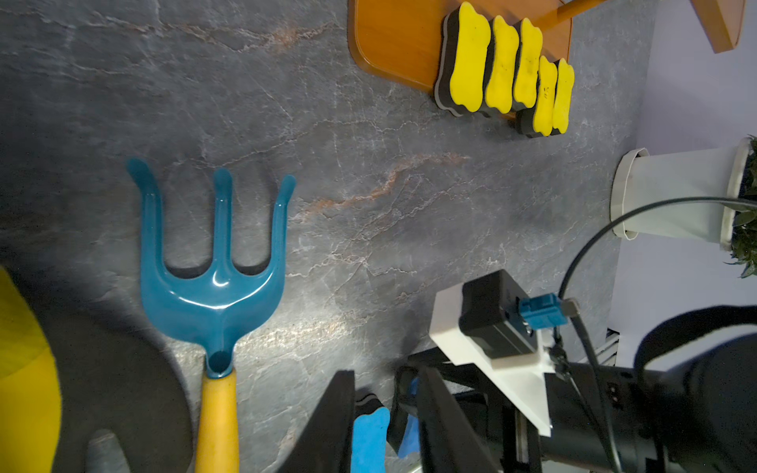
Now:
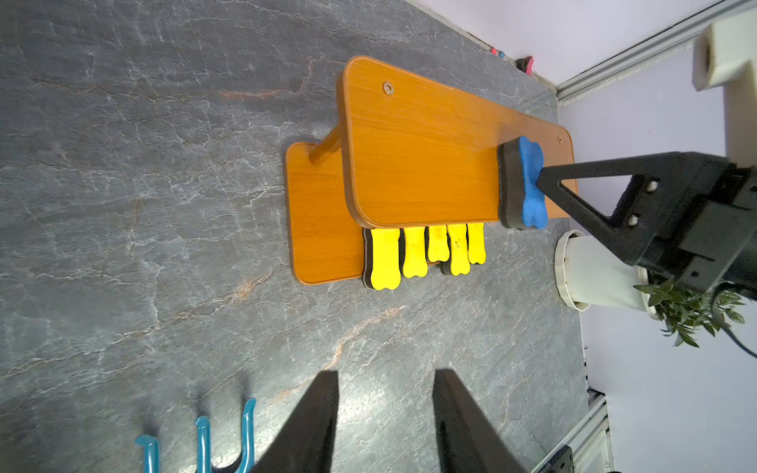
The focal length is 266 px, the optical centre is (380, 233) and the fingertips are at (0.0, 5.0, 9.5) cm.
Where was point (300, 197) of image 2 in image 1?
out of view
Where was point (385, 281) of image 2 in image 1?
[465, 96]
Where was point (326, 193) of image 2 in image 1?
out of view
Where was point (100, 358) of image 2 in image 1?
[69, 38]
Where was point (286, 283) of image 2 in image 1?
[339, 55]
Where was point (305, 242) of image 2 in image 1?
[372, 3]
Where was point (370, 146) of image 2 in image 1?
out of view
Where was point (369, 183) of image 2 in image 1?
out of view
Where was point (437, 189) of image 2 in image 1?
out of view
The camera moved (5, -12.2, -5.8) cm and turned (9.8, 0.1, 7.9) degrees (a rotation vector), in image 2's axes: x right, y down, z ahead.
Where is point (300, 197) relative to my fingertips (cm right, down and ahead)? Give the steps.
Same point in image 1: out of view, so can't triangulate
Depth ≈ 26.5 cm
Right of the camera ≈ -8.0 cm
Down from the camera ≈ -3.4 cm
Offset = (right, down, depth) − fingertips = (-8.0, -3.4, 26.5) − (0.0, 5.0, 9.5) = (-8.0, -8.4, 17.0) cm
Between the fingers? no
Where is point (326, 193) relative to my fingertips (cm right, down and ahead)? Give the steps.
Same point in image 1: out of view, so can't triangulate
Depth ≈ 28.0 cm
Right of the camera ≈ -5.8 cm
Down from the camera ≈ -3.9 cm
Offset = (right, down, depth) − fingertips = (-5.8, -3.9, 28.0) − (0.0, 5.0, 9.5) = (-5.8, -8.9, 18.5) cm
Between the fingers? no
